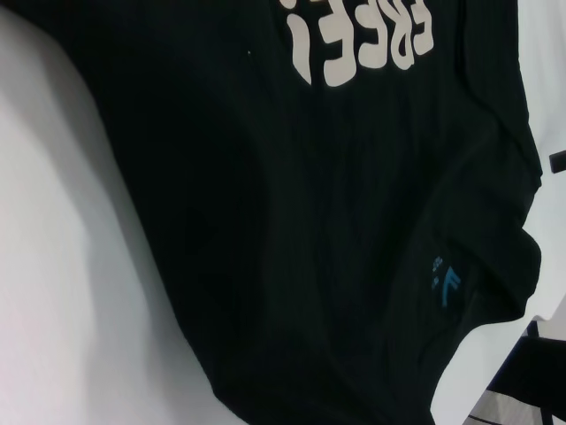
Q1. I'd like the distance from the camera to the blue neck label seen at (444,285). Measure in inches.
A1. 13.3 in.

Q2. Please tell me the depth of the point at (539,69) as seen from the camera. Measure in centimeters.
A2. 58.0 cm.

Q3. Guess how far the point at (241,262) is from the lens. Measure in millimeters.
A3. 172 mm.

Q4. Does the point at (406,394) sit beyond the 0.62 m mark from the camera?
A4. No.

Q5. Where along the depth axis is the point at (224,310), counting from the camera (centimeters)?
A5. 17.5 cm.

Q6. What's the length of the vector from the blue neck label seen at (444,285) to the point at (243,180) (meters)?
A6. 0.210 m.

